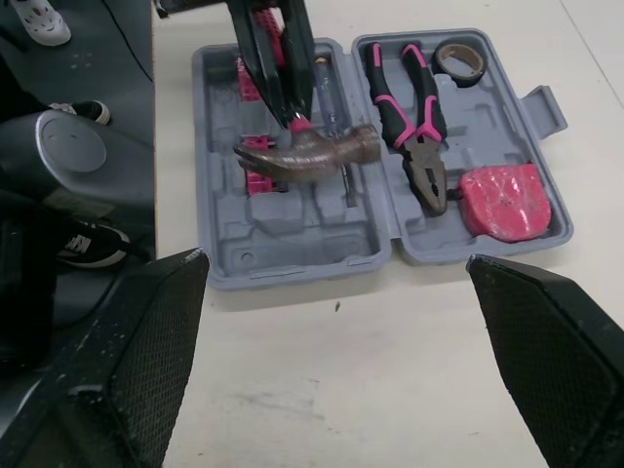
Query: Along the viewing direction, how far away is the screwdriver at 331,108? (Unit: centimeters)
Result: 28.9 centimeters
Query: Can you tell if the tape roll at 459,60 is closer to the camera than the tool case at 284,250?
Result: no
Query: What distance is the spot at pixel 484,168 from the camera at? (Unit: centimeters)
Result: 26.7 centimeters
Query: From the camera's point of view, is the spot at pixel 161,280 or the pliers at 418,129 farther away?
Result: the pliers at 418,129
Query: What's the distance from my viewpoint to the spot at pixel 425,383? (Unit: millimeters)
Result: 234 millimeters
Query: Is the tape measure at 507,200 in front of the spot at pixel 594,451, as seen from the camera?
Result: no
